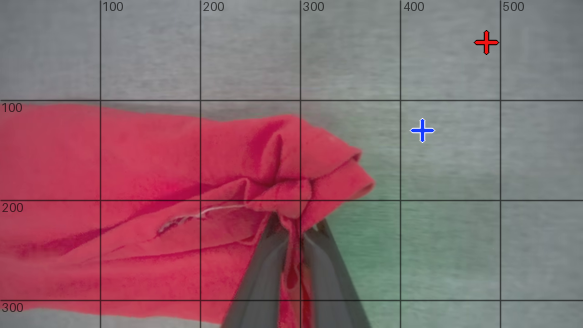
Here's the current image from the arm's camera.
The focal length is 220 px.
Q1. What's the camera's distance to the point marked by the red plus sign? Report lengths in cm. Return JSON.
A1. {"answer_cm": 10.8}

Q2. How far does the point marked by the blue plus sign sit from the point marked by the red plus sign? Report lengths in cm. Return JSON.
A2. {"answer_cm": 5.5}

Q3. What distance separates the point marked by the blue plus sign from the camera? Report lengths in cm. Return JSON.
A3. {"answer_cm": 11.1}

